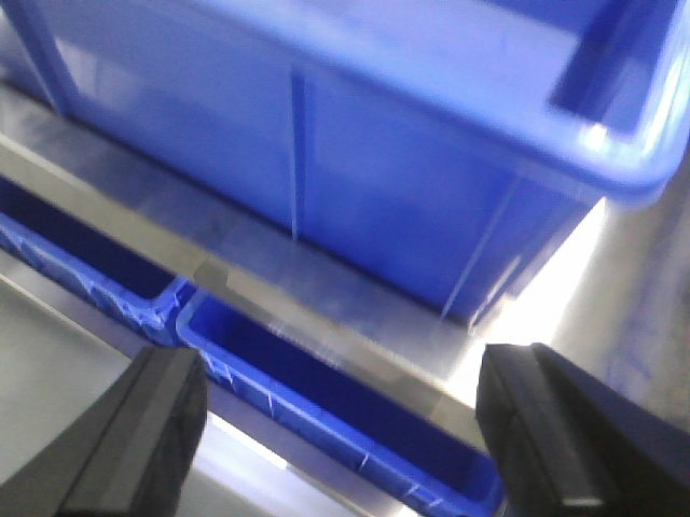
- the spot at x=497, y=237 depth estimate: 0.238 m
- the spot at x=524, y=168 distance from viewpoint: 0.186 m
- point-to-point distance the spot at x=568, y=290–the spot at x=107, y=169: 0.295 m
- camera-to-spot at x=301, y=161 distance: 0.269 m
